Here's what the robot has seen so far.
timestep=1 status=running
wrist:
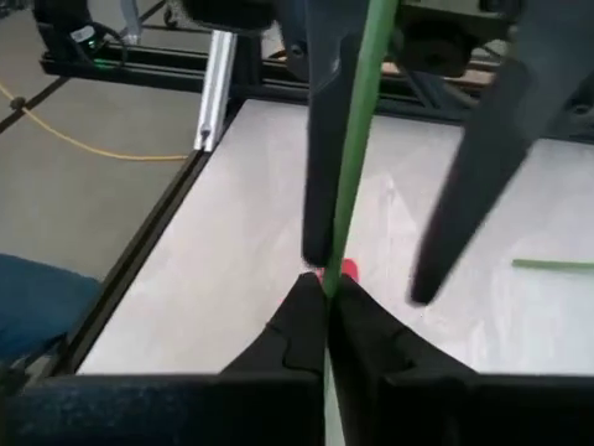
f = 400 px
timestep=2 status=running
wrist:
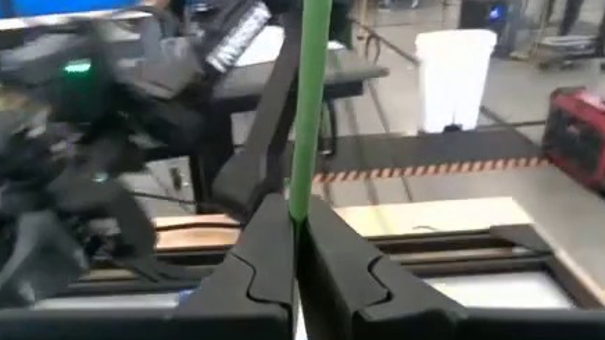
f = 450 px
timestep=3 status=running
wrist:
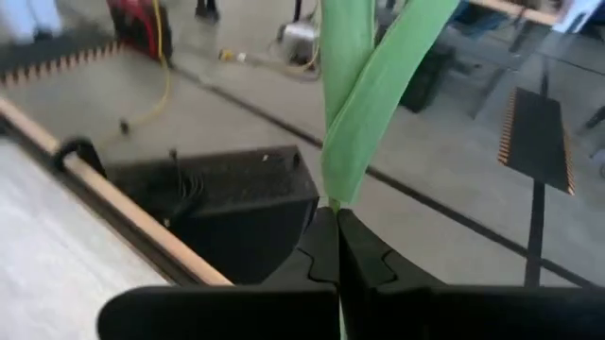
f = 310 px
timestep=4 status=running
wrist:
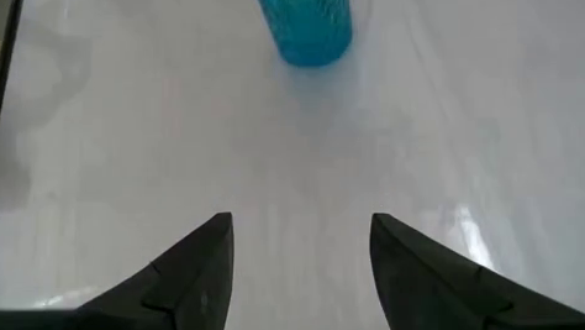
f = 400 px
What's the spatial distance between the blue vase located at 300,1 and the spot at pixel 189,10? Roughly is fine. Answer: 163 millimeters
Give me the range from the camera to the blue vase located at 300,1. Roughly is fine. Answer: 269 millimeters
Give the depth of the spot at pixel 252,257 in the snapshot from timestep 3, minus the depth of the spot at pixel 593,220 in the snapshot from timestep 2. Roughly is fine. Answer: -1303 millimeters
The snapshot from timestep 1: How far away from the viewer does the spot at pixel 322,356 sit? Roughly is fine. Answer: 65 millimeters
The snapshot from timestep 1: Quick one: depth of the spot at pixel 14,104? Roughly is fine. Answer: 2016 millimeters
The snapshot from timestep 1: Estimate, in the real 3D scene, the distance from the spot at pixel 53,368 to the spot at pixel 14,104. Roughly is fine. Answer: 2314 millimeters
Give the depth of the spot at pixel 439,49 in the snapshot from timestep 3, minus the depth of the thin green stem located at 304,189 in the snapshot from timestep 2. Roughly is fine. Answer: 2051 millimeters
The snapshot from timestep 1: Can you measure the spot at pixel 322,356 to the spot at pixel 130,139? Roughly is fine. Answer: 1934 millimeters
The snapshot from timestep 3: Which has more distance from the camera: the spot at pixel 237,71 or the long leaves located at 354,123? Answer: the spot at pixel 237,71
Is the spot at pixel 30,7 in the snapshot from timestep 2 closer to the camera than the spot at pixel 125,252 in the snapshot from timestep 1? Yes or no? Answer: no
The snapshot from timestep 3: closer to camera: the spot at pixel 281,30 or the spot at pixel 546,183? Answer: the spot at pixel 546,183
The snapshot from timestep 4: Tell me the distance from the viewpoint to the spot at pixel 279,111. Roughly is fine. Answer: 320 millimeters
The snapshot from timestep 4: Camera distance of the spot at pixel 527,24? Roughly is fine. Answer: 301 millimeters
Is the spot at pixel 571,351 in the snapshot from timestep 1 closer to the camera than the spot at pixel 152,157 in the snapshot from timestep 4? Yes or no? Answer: yes
